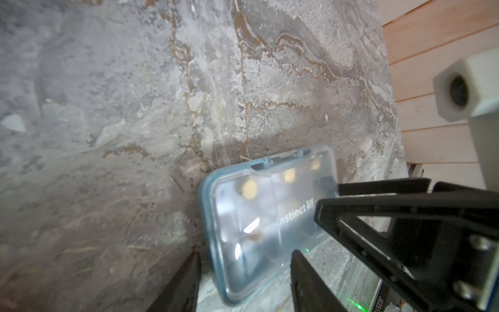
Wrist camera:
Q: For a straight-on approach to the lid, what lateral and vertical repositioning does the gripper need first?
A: Right by 8 millimeters, then up by 4 millimeters.
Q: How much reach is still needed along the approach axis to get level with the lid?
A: Approximately 18 millimeters.
